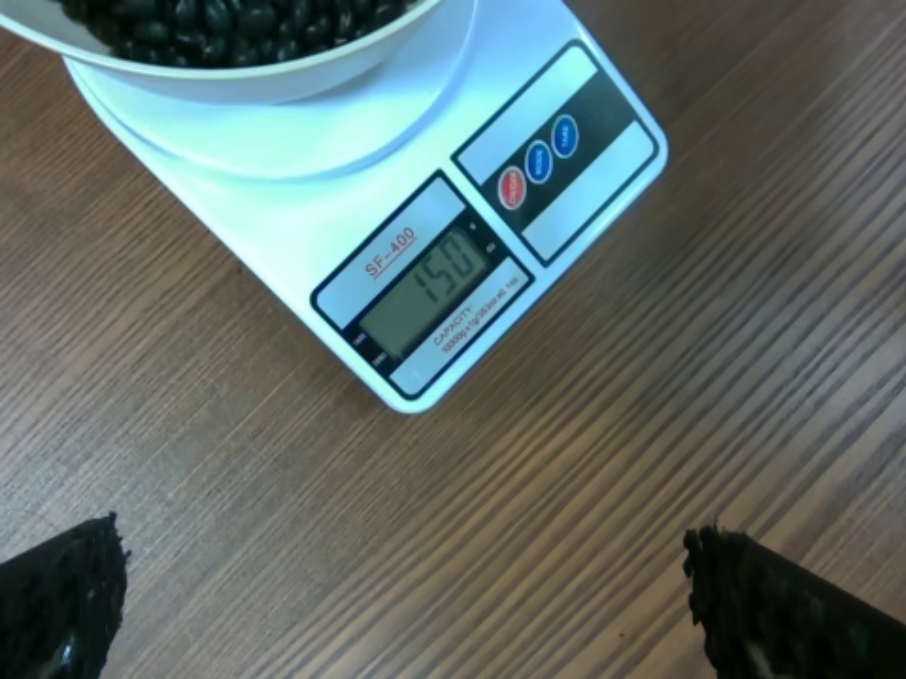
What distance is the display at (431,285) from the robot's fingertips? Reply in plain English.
14.2 cm.
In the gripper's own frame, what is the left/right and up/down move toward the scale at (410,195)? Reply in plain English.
Aligning the claw with the scale at (410,195) in the end effector's frame takes 0.4 cm to the left and 2.2 cm up.
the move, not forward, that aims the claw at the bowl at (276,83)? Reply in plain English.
Adjust 3.4 cm to the left and 6.3 cm up.
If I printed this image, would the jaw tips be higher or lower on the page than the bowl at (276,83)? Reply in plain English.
The jaw tips are lower in the image.
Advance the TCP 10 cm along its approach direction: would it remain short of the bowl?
nope
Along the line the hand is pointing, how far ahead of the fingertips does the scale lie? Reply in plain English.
Approx. 15.1 cm.
